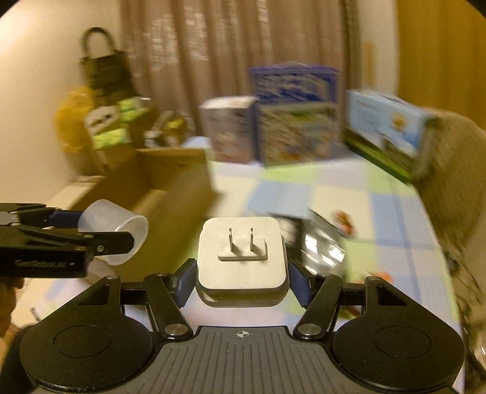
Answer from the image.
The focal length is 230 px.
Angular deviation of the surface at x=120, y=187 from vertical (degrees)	1
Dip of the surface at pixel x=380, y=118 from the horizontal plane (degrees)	89
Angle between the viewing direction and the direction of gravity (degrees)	55
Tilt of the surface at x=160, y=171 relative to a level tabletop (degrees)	90
